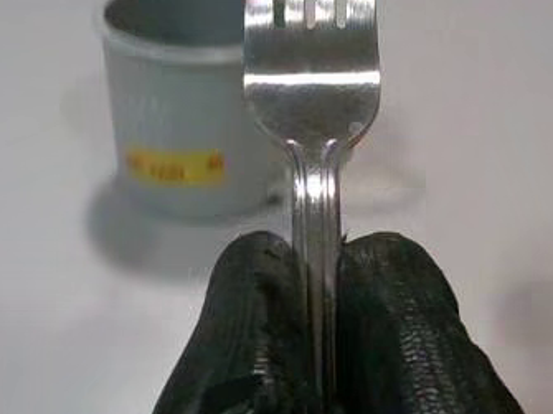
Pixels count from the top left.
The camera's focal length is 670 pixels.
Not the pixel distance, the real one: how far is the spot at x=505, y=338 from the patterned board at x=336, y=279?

not visible

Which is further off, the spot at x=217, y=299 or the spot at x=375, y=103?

the spot at x=375, y=103

